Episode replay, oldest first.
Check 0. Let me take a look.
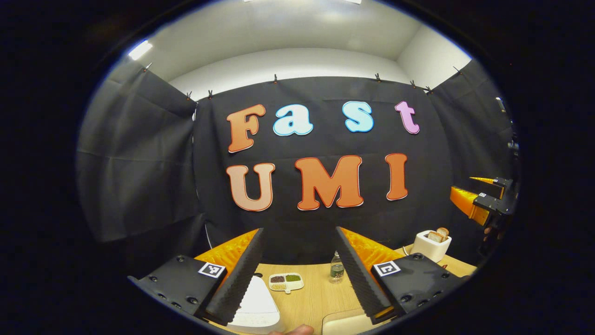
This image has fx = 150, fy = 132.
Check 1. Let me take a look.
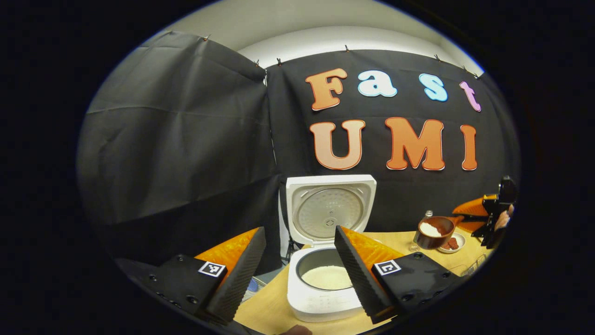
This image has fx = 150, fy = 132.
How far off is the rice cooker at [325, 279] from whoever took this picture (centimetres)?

32.5 centimetres

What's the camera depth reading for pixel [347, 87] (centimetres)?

75.0 centimetres

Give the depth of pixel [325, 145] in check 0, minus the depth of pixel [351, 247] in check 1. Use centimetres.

68.9 centimetres

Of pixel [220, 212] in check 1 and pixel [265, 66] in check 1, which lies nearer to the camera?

Pixel [220, 212] in check 1

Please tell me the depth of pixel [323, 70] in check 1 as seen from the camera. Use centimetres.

80.3 centimetres

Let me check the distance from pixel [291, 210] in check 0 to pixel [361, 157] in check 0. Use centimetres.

50.0 centimetres

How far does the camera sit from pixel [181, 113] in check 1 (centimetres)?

41.3 centimetres

